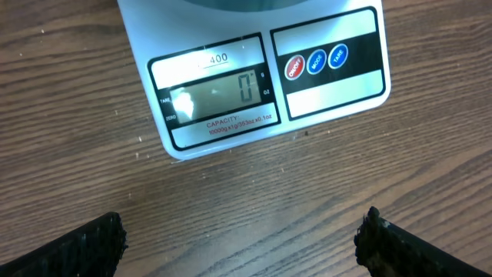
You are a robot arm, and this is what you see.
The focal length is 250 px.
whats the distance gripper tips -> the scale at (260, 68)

~3.7 in

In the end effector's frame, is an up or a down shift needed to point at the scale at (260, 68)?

up

